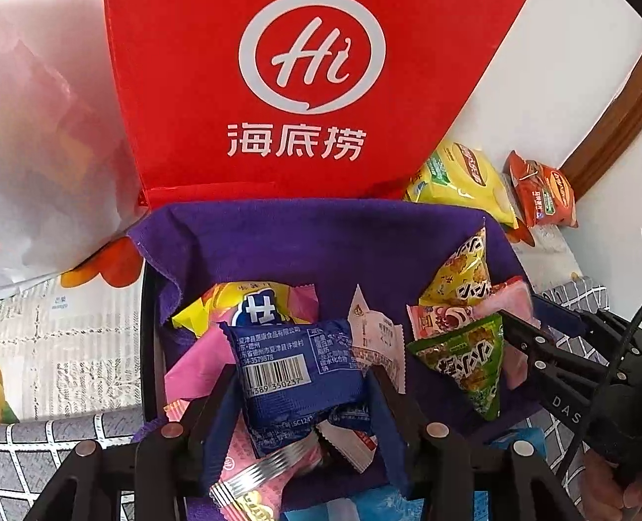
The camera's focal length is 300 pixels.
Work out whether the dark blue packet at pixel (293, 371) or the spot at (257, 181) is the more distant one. spot at (257, 181)
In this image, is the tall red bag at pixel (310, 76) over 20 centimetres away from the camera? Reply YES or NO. NO
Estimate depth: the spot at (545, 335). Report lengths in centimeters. 15.1
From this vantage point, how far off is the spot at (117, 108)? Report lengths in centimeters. 18.7
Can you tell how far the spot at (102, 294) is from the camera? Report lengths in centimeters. 19.2
